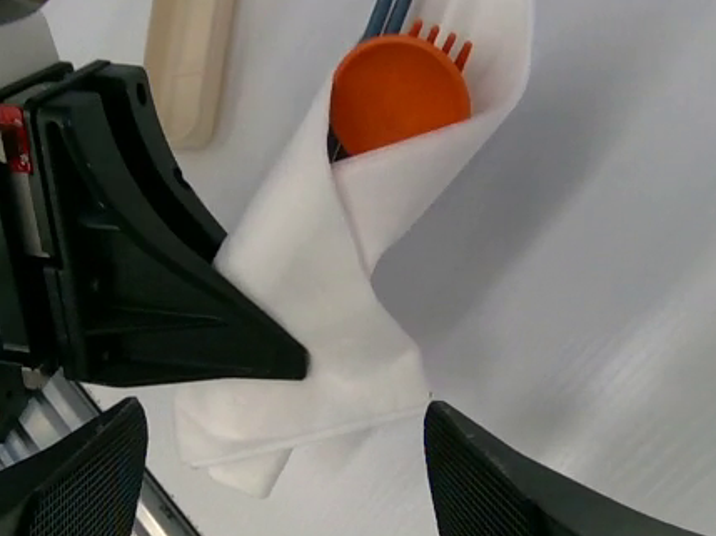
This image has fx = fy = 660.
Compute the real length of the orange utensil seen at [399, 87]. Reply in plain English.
I make the orange utensil seen at [399, 87] about 3.9 cm.
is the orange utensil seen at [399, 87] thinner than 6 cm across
yes
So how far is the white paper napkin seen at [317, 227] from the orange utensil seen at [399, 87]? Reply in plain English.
About 4.6 cm apart.
